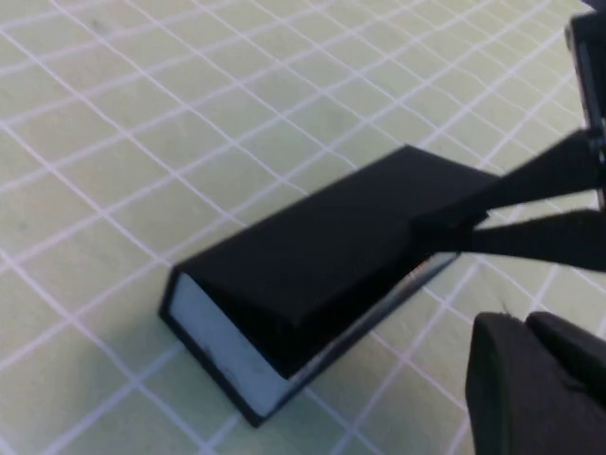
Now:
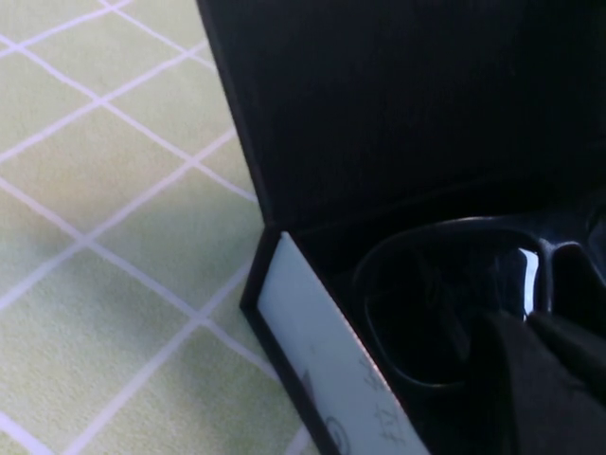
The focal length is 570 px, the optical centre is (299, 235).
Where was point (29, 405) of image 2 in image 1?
[16, 285]
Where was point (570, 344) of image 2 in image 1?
on the gripper
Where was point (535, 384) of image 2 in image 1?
on the gripper
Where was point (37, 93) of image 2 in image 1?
[41, 113]
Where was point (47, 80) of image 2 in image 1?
[49, 104]
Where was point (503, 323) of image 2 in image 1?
on the gripper
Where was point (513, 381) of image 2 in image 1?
on the gripper
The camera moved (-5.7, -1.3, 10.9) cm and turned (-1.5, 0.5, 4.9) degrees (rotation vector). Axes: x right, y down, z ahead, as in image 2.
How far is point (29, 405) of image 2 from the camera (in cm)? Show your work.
Match in image 1: (16, 285)
Lens distortion: small
With the camera's turn undone = (16, 285) rotated by (1.5, -0.5, -4.9) degrees = (15, 294)
Parallax in y = 294 − 405 = -111 px
Pixels from centre = 294 − 235 = 59 px
Depth = (focal length × move down − pixels from centre × move ahead) / parallax = (570 × (-1.3) − 59 × 10.9) / (-111) = (-741 − 643.1) / (-111) = -1384.1 / (-111) = 12.5 cm
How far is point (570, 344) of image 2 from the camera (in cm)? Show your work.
Match in image 1: it moves with the camera, so can't triangulate
Depth ≈ 9.4 cm
